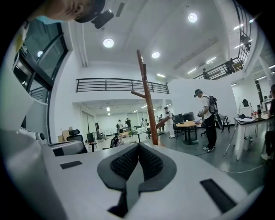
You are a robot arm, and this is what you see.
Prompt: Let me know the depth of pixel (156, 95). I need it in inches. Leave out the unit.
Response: 177.2

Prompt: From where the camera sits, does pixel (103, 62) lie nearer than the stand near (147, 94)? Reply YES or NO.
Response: NO.

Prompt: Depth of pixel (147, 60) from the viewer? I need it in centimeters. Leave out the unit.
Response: 425.5

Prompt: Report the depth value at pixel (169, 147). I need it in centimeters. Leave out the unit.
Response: 225.6

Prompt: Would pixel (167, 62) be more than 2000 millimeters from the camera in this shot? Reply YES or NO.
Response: YES.

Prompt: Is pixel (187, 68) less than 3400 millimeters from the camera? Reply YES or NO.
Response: NO.

